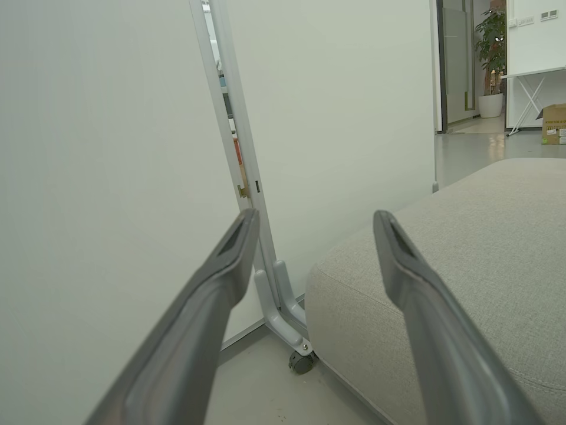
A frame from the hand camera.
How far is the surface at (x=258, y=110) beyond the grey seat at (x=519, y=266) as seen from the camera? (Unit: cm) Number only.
34.7
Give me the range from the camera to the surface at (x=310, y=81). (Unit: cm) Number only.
86.9
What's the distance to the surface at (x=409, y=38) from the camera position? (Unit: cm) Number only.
108.6
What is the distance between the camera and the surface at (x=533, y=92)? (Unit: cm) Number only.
303.9
